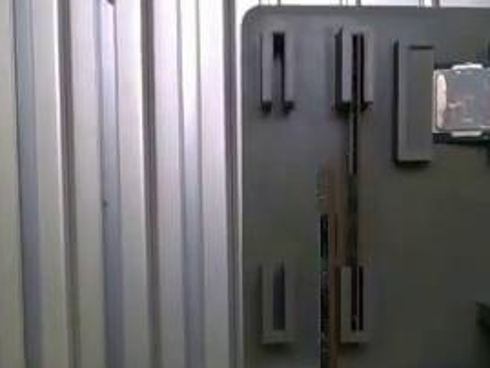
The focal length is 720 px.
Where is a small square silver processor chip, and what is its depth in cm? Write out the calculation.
Position in the image: (467, 88)
Edges: (469, 64), (469, 139)
Size in the image = 139 - 64 = 75 px
Actual size ≈ 3.5 cm
Depth = focal length · actual size / size in the image = 720 · 3.5 / 75 = 33.6 cm
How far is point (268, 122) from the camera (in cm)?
34.3
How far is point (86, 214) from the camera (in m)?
0.348
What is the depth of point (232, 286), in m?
0.353
